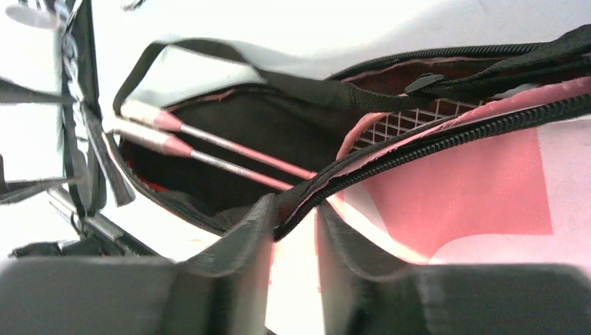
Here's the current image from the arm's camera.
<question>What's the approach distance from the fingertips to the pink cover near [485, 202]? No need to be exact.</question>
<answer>0.03 metres</answer>
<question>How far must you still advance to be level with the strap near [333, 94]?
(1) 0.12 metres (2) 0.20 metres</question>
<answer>(1)</answer>
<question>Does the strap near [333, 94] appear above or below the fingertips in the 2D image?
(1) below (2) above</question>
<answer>(2)</answer>
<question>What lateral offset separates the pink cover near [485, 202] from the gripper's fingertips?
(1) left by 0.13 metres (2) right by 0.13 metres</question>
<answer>(2)</answer>
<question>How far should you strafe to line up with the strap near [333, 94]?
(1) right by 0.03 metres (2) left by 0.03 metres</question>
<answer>(1)</answer>
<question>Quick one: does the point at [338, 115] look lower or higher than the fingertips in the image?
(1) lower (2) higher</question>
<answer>(2)</answer>
